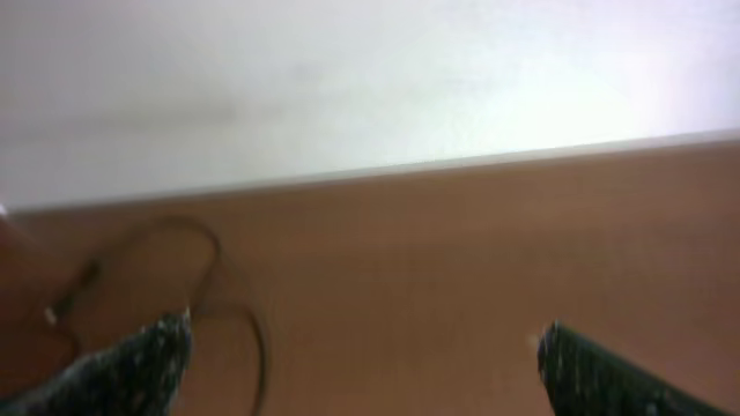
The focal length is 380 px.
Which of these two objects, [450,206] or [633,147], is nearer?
[450,206]

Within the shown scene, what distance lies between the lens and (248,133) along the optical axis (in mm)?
534

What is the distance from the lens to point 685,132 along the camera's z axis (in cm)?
59.2

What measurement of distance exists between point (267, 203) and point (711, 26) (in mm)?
631

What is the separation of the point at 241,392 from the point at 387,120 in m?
0.382

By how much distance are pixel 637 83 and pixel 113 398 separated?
2.155 feet

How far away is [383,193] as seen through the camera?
1.809ft

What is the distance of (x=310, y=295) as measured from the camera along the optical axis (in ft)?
1.438

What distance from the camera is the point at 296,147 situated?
55.8 cm

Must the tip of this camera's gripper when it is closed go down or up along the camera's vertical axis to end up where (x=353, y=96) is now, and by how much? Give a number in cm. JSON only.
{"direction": "up", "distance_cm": 18.5}

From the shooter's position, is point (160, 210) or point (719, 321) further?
point (160, 210)

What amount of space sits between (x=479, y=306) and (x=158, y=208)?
18.67 inches

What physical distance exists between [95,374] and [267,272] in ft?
1.352

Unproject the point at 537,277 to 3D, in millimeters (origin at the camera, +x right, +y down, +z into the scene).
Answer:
(193, 80, 435)

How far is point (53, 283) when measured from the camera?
0.473 meters

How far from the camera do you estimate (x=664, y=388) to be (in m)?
0.063

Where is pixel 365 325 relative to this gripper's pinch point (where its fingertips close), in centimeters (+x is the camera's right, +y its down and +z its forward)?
(-0.5, 9.3, 31.1)

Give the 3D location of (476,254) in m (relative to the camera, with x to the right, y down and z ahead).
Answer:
(0.131, 0.057, 0.463)

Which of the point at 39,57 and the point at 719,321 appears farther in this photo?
the point at 39,57

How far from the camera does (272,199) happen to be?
559 millimetres

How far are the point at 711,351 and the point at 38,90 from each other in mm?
809

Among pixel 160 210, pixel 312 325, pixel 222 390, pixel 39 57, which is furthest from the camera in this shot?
pixel 160 210

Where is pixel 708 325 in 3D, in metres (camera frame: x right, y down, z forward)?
(0.347, 0.120, 0.383)

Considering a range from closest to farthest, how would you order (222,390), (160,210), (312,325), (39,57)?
1. (222,390)
2. (312,325)
3. (39,57)
4. (160,210)

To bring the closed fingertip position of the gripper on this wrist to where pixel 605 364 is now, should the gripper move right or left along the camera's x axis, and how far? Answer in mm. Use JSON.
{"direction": "right", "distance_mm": 47}

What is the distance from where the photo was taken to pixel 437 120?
0.544 metres

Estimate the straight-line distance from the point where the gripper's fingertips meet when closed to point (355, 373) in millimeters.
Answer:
306
